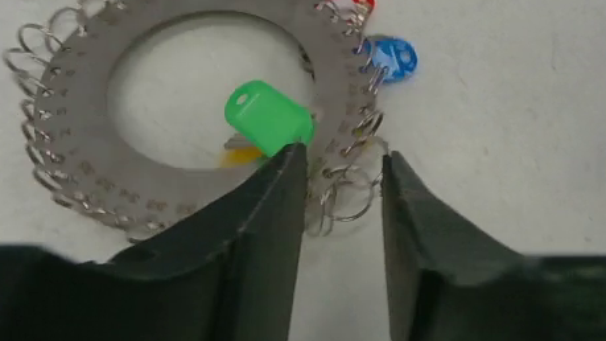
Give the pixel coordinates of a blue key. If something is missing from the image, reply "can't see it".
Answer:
(392, 57)
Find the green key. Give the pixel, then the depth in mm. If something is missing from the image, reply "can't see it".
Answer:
(267, 116), 214 mm
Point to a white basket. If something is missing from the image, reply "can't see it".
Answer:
can't see it
